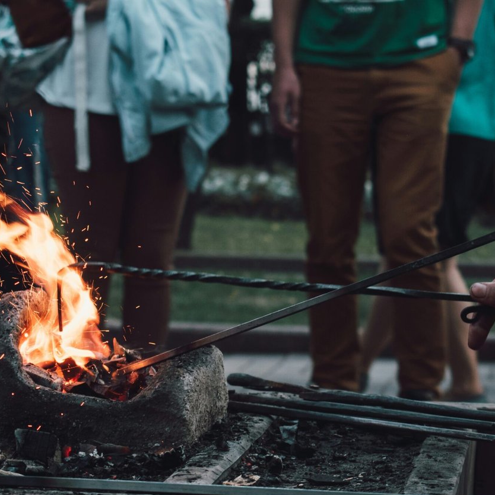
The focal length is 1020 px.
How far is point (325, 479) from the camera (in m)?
1.924
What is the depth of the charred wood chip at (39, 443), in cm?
194.8
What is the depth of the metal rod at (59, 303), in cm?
231.4
